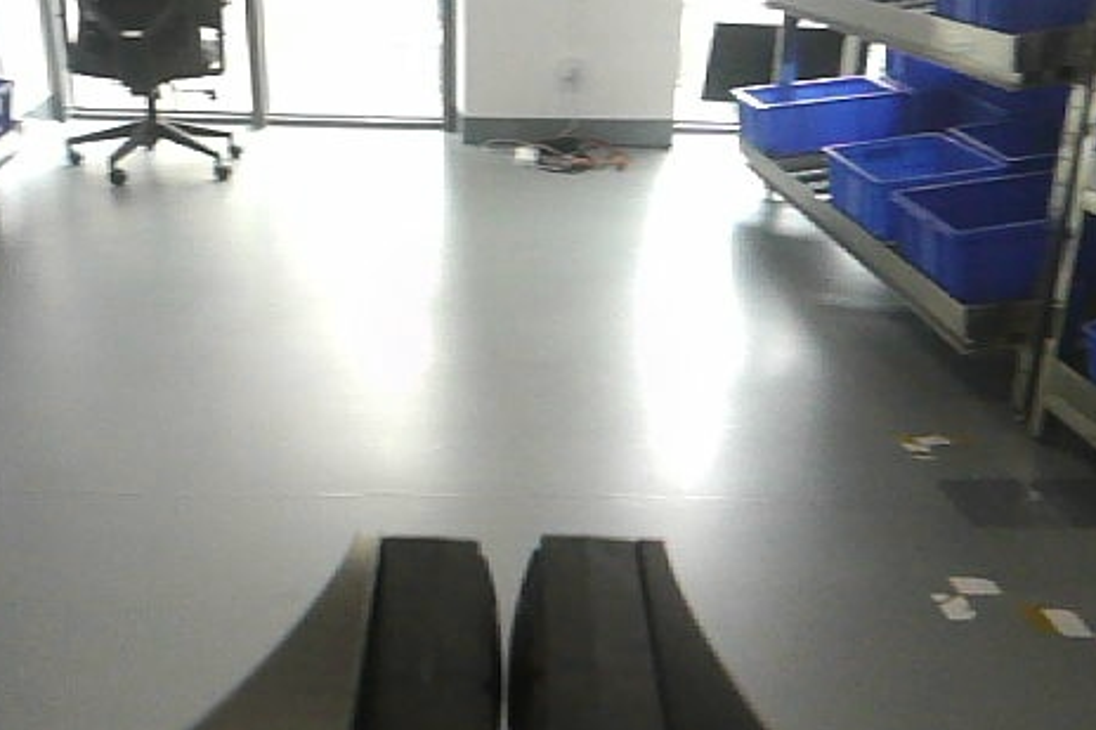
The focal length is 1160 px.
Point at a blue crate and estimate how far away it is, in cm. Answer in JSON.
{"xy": [865, 176], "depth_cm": 288.7}
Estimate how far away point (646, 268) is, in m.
3.343
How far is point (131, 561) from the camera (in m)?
1.848
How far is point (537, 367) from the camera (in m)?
2.646
